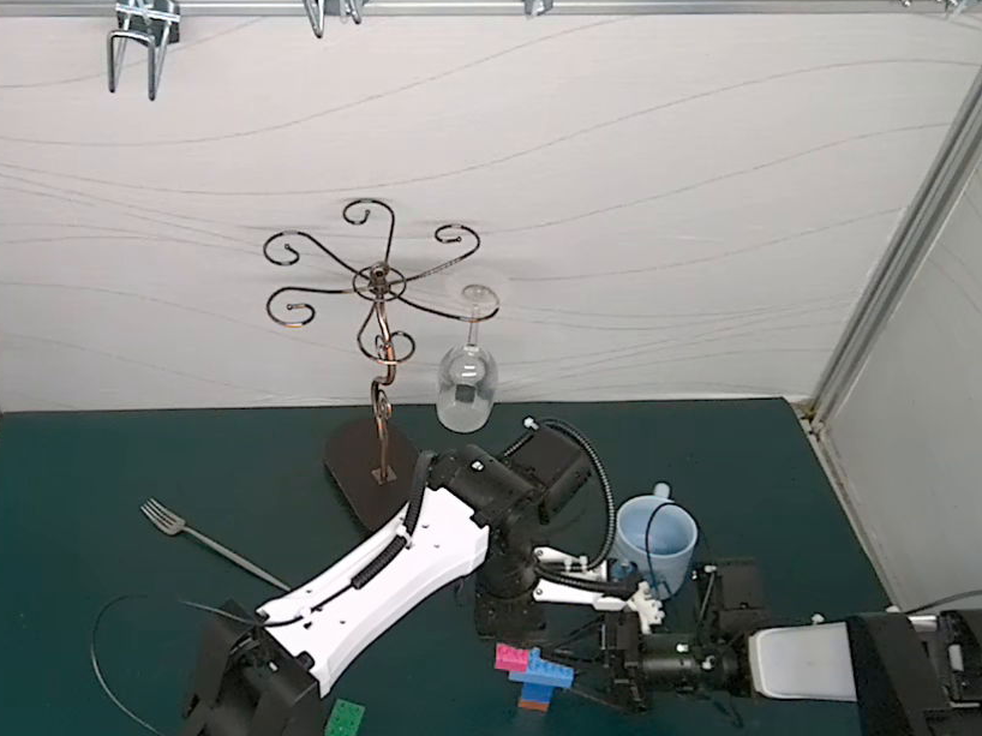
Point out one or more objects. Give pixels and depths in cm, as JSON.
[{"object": "copper stand pole", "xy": [379, 288], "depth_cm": 91.6}, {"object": "wine glass hanging", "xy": [468, 384], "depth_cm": 100.3}, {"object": "silver metal fork", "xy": [163, 518], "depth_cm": 113.3}]
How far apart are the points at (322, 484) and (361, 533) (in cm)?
10.2
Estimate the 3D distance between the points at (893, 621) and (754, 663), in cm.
18.9
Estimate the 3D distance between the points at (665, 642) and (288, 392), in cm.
64.2
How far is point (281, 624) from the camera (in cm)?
59.3
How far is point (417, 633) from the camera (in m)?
0.64
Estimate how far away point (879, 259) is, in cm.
109.3
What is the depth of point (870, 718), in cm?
55.6
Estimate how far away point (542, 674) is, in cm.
90.7
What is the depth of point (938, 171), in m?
0.99
